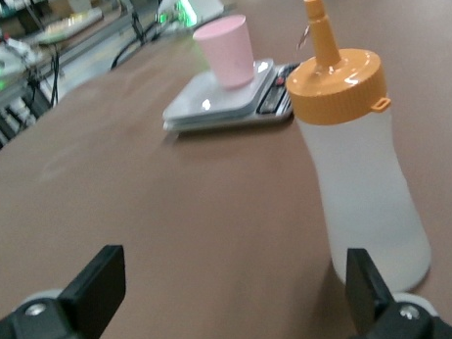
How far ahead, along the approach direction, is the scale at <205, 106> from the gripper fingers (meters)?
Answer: 0.368 m or so.
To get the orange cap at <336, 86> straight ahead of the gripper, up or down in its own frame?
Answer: You'd move up.
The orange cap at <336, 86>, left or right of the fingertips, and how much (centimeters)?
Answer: My estimate is 4.7 cm right.
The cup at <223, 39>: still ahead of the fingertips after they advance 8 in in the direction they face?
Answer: yes
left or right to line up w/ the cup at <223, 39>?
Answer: Left for the cup at <223, 39>.
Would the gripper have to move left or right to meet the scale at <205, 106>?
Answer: That's left.
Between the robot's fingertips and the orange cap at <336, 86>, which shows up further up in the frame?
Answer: In the frame, the orange cap at <336, 86> appears further up.
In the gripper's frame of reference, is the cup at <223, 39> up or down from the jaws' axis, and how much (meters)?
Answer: The gripper should go 0.122 m up.
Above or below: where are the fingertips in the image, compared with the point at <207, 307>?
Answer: The fingertips appear above the point at <207, 307> in the image.
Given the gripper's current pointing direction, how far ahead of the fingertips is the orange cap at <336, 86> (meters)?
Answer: About 0.031 m.
